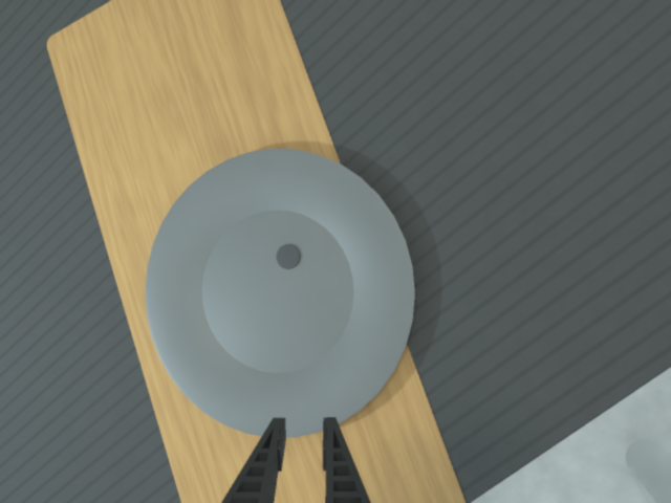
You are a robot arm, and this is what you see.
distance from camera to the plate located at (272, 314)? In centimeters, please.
47.9 centimeters.

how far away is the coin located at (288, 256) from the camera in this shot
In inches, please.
18.7 inches.

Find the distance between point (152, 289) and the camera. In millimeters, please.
502 millimeters.

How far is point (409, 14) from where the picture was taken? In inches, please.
18.2 inches.

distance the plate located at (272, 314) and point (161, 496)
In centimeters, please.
22.0 centimeters.

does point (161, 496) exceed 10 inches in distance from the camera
Yes.

